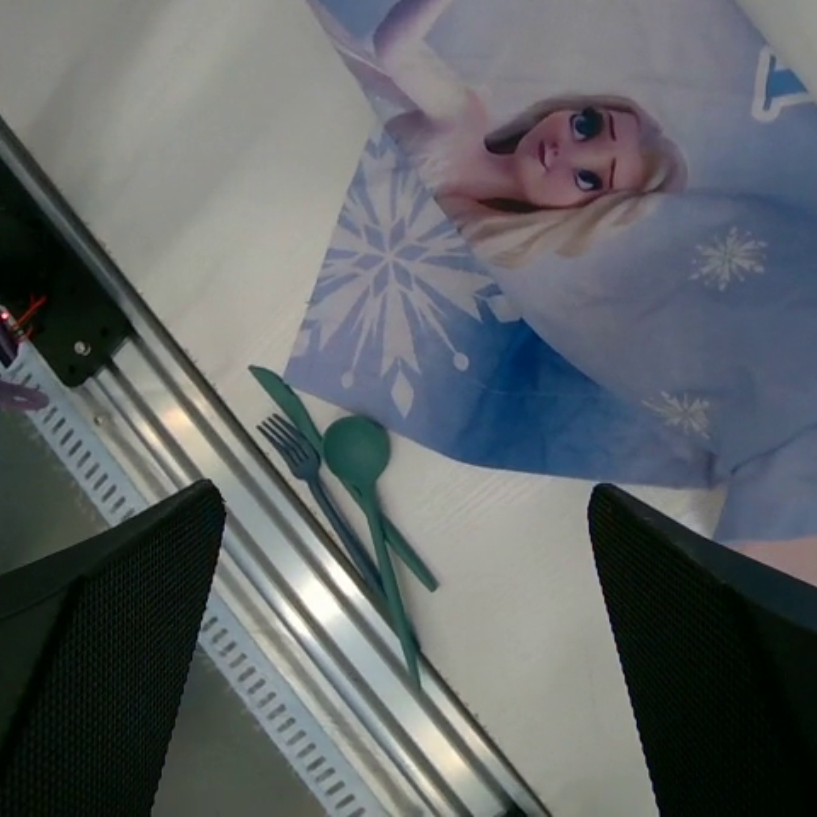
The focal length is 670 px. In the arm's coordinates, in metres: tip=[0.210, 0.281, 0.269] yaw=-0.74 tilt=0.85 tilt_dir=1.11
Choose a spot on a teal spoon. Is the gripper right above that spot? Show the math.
Teal spoon: at (356, 443)
Going straight down, the gripper lands at: (539, 412)
Error right in the image ~ -0.112 m
Error up in the image ~ -0.023 m
Image right, in the arm's axes = (cos(yaw), sin(yaw)) = (cos(-0.74), sin(-0.74)) = (0.738, -0.674)
Image up, in the arm's axes = (-sin(yaw), cos(yaw)) = (0.674, 0.738)
Move = error right * image right + error up * image up = -0.112 * (0.738, -0.674) + (-0.023) * (0.674, 0.738) = (-0.098, 0.059) m
Goal = tip + move = (0.210, 0.281) + (-0.098, 0.059) = (0.112, 0.340) m
Distance to move = sqrt((-0.098)**2 + 0.059**2) = 0.114 m
Lined up (within 0.02 m)? 0.114 >= 0.02, so no
